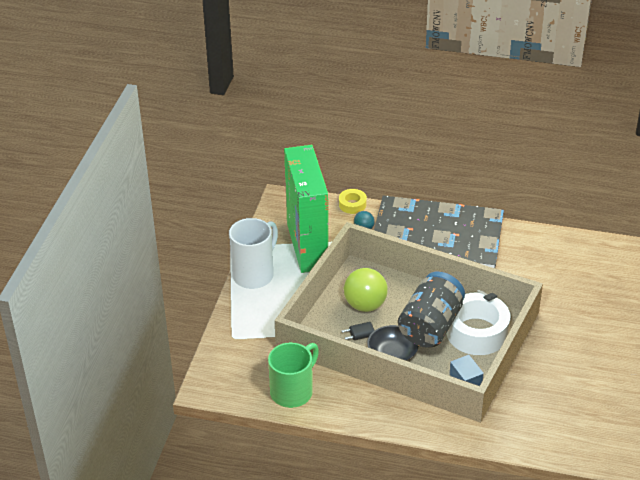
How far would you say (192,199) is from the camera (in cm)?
401.6

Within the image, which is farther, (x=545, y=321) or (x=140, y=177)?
(x=140, y=177)

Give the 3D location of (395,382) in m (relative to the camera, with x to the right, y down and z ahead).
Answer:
(0.132, 0.250, 2.322)

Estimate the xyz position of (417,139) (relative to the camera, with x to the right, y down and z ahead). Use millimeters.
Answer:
(311, -321, 4227)

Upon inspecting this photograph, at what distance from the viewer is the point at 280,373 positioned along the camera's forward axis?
2262 mm

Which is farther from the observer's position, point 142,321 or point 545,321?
point 142,321

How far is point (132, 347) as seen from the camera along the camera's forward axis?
9.620 feet

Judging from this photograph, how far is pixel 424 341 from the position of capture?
2340mm

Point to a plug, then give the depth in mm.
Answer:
[359, 331], 2422 mm

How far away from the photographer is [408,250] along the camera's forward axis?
2.523 m

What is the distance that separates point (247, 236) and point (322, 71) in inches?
80.84

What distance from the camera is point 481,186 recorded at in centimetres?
404.6

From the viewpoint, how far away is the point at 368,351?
2.310 m

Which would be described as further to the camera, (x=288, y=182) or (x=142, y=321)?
(x=142, y=321)

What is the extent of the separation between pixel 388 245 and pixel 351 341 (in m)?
0.221

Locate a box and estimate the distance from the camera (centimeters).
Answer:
[306,205], 246.1 centimeters

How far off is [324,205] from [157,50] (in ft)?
7.589

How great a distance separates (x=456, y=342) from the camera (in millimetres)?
2404

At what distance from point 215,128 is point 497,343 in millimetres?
2076
